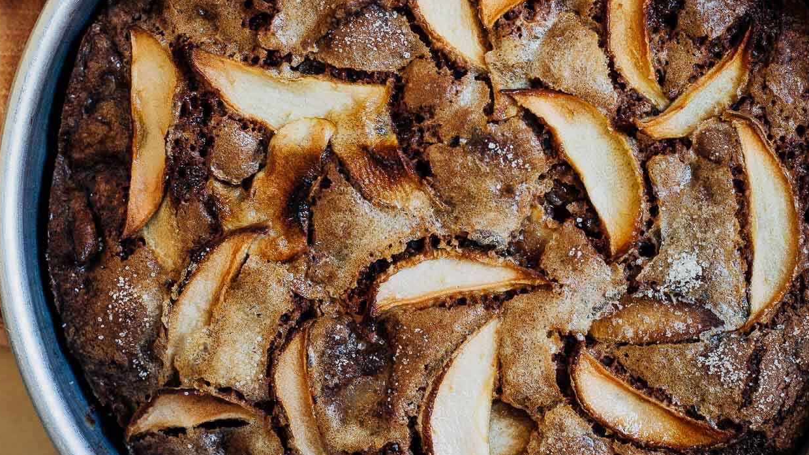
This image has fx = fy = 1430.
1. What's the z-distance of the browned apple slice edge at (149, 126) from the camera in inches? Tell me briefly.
Maybe 15.3 in.
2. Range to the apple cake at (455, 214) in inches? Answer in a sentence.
It's 15.0 in away.
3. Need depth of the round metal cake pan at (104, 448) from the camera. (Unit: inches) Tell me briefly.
16.0 in, roughly.
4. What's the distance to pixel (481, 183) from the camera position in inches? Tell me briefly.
Roughly 14.9 in.
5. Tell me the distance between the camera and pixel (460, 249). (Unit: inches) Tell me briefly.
Estimated at 15.0 in.
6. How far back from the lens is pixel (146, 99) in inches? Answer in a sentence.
It's roughly 15.4 in from the lens.
